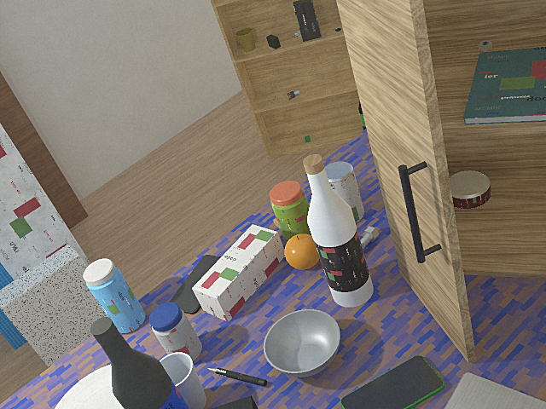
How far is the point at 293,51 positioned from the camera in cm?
311.6

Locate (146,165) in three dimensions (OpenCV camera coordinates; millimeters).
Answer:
(-736, -225, 3665)

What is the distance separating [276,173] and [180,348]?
2.168 meters

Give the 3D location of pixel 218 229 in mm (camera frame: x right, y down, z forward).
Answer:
(-257, 119, 2996)

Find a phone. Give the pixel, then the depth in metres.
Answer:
(397, 388), 0.962 metres

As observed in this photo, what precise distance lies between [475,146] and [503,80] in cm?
29.4

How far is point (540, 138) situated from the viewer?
3.877 ft

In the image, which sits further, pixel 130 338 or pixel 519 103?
pixel 130 338

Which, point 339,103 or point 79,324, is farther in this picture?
point 339,103

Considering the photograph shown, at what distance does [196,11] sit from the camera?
12.056 ft

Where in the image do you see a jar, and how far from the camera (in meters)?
[290,209], 1.235 meters

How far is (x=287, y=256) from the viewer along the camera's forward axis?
1.211 m

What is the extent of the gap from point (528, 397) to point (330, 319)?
0.323 metres

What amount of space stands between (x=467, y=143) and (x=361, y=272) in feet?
1.202

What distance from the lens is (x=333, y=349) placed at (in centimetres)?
104.1

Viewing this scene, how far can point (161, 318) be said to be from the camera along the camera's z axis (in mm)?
1081

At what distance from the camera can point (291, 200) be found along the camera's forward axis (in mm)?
1228

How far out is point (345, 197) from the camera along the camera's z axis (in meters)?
1.246

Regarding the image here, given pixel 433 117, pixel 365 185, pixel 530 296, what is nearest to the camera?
pixel 433 117
